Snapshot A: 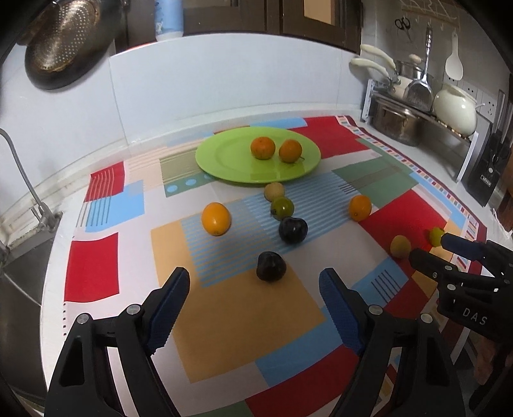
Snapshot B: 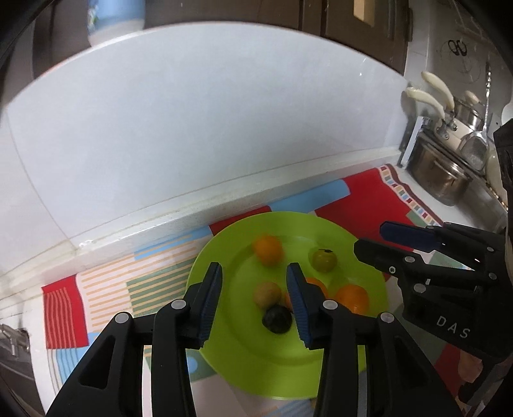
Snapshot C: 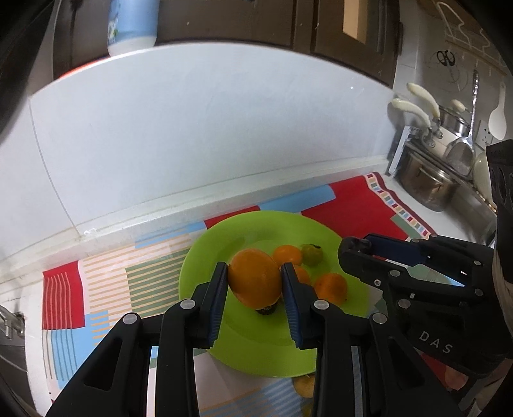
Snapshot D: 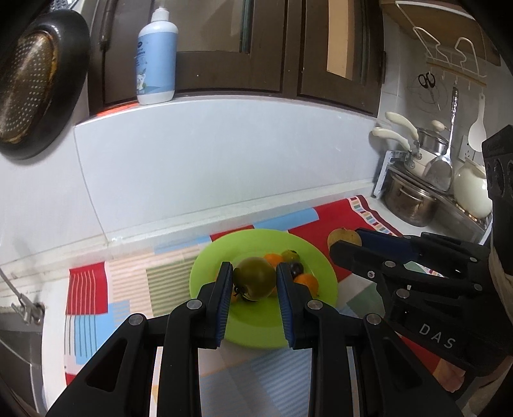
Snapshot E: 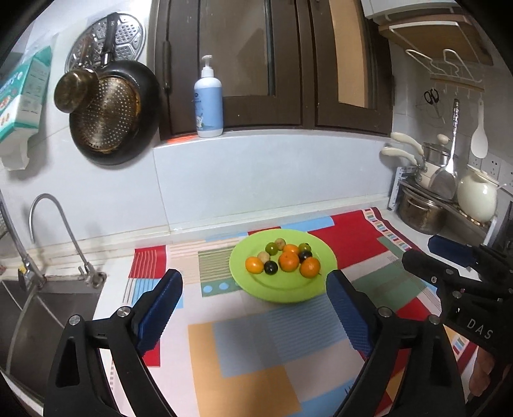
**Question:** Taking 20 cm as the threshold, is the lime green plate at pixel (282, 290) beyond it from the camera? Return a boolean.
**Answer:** True

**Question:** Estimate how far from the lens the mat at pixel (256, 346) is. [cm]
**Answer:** 24.7

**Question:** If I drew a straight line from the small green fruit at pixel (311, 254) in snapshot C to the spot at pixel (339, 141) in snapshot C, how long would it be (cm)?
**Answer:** 23.8

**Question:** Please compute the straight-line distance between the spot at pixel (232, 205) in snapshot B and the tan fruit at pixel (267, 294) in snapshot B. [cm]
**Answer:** 12.2

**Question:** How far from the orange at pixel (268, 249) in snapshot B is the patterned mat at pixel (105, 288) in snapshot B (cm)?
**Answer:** 20.9

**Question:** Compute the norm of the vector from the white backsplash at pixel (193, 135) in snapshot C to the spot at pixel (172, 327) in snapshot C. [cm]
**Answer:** 20.5

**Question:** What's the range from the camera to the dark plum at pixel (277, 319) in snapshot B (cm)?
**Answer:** 15.8

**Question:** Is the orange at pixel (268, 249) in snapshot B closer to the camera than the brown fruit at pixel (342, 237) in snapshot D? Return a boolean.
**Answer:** False

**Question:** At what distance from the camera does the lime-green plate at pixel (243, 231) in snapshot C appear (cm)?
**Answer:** 26.5

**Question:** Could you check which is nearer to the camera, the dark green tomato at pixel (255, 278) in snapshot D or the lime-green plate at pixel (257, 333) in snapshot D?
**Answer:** dark green tomato

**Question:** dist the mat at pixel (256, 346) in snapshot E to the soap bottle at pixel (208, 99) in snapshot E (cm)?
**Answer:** 45.0

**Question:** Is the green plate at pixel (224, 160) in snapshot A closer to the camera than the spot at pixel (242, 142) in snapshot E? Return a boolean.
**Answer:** True

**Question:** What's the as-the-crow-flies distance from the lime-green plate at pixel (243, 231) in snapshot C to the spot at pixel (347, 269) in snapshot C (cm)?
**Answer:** 16.0

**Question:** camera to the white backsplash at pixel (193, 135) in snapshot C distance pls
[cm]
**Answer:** 20.8

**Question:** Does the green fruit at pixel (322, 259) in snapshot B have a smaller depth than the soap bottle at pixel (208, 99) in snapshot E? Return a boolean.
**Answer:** True

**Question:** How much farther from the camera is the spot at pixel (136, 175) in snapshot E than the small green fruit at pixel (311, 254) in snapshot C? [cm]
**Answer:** 14.2

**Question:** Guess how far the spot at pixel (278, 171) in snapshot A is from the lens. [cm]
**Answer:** 29.7

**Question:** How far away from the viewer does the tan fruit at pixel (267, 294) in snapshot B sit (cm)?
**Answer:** 17.4

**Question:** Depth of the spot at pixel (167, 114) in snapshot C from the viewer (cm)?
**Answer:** 17.8

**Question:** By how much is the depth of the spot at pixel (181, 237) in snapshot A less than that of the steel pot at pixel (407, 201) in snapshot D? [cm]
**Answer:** 21.5

